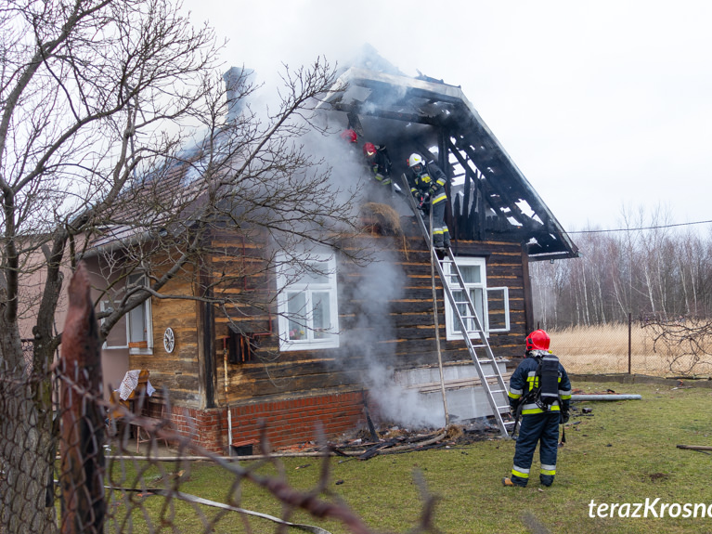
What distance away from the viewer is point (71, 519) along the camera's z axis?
1.50 meters

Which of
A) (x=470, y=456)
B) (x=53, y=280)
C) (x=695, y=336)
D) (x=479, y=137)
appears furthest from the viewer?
(x=695, y=336)

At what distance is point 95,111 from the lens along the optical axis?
557 centimetres

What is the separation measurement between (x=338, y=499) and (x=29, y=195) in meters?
4.91

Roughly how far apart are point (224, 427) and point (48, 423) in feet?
22.6

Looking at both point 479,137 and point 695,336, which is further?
point 695,336

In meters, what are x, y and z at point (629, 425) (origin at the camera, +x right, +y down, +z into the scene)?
(4.37, 2.53, 10.06)

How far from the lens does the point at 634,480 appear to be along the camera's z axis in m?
6.75

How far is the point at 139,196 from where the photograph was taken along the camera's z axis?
17.4 ft

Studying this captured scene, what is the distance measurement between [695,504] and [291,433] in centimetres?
549

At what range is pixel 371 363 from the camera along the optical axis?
1062 cm

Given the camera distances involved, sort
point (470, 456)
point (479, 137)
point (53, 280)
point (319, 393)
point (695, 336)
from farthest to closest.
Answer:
point (695, 336) > point (479, 137) > point (319, 393) > point (470, 456) > point (53, 280)

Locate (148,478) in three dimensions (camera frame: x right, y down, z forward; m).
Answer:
(-2.55, 2.61, 7.79)

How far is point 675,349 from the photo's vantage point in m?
20.2

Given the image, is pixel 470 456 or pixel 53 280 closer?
pixel 53 280

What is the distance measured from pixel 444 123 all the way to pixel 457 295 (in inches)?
129

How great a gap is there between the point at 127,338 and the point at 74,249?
6.18 meters

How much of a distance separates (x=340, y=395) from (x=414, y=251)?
117 inches

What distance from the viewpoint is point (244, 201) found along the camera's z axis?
6.57 metres

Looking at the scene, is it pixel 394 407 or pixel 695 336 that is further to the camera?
pixel 695 336

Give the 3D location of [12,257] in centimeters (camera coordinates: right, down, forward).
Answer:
(-238, -6, 438)

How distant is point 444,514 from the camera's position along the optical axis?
5844 millimetres

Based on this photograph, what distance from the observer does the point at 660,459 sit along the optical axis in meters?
7.66
